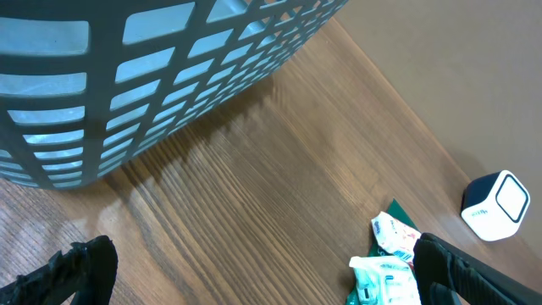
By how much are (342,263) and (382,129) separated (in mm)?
297

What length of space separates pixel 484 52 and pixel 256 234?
0.566m

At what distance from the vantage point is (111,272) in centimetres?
8.7

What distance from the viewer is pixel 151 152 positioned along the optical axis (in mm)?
284

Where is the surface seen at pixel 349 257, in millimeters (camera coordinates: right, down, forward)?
(101, 137, 362)

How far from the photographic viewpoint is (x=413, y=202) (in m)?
0.493

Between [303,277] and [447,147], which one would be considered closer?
[303,277]

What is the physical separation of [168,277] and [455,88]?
0.649 meters

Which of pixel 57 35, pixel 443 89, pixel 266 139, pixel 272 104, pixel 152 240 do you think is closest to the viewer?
pixel 152 240

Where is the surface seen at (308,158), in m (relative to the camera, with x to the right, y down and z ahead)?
(0.052, 0.007, 0.401)

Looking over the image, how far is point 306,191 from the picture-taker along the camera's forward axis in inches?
14.65

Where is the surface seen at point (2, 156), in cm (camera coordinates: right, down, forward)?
(-13.1, 0.2, 13.2)

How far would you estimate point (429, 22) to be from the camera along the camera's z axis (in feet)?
1.820

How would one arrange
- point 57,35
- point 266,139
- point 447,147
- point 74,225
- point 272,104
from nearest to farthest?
point 74,225 → point 57,35 → point 266,139 → point 272,104 → point 447,147

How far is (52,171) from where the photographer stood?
163mm

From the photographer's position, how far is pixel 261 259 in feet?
0.975

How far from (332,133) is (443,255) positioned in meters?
0.385

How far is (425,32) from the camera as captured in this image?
0.568m

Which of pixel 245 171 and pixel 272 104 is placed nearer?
pixel 245 171

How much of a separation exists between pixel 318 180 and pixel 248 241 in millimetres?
141

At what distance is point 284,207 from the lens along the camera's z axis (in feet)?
1.124

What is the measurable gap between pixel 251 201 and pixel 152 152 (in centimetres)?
12.0

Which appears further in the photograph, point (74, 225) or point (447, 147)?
point (447, 147)
